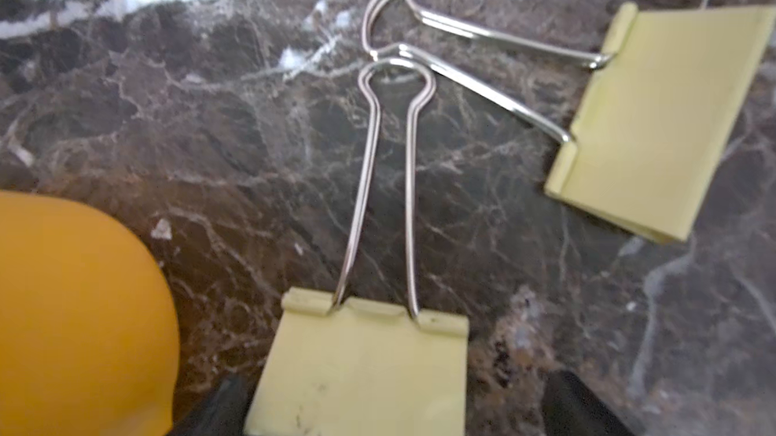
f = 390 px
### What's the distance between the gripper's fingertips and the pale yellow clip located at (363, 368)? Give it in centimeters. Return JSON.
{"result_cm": 1.0}

